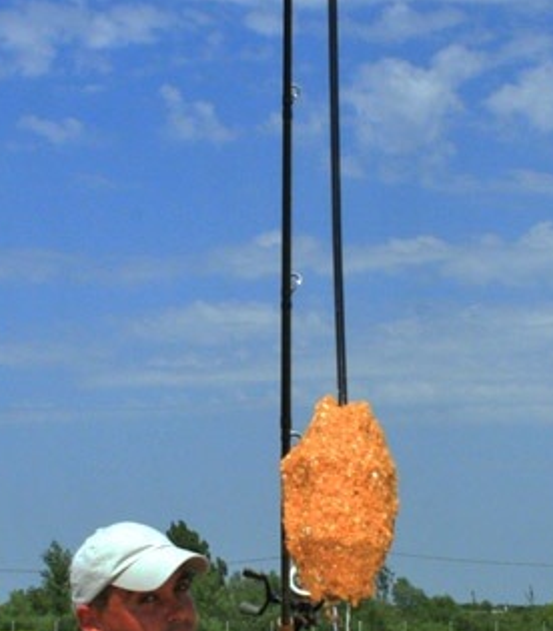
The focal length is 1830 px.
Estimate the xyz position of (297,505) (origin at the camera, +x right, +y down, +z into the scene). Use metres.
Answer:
(0.04, 0.36, 3.45)

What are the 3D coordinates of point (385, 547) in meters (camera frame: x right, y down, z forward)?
(0.21, 0.44, 3.46)

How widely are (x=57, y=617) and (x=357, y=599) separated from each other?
71841mm

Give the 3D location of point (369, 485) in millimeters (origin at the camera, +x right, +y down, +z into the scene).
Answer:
(176, 322, 3441)

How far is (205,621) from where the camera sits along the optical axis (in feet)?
229

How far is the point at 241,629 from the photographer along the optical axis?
6786 centimetres

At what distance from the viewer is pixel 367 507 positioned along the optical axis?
3422mm

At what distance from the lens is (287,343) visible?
419 cm

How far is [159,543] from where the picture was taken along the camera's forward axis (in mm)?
3075

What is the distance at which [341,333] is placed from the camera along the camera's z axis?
4.05 meters

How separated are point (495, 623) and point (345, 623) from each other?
72.0 m

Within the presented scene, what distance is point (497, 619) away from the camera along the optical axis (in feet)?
246

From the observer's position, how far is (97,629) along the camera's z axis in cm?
305

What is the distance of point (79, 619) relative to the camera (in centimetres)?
302
